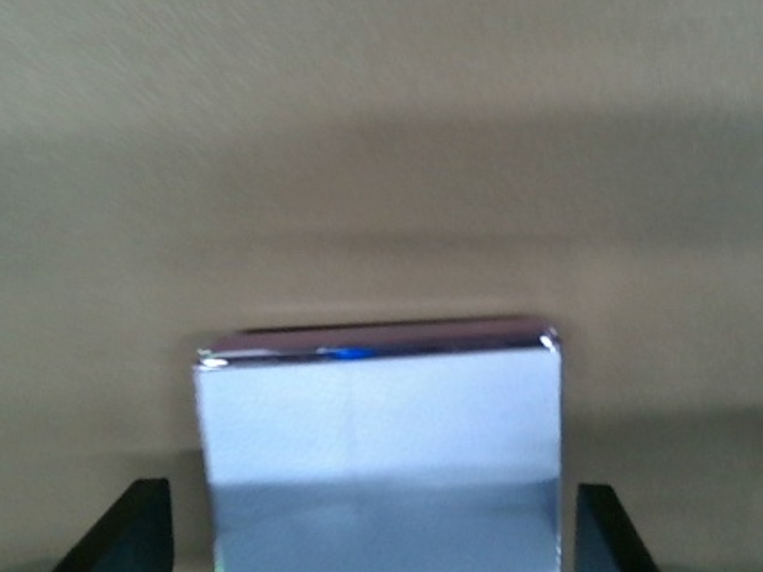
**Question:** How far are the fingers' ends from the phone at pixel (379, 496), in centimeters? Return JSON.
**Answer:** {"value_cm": 1.2}

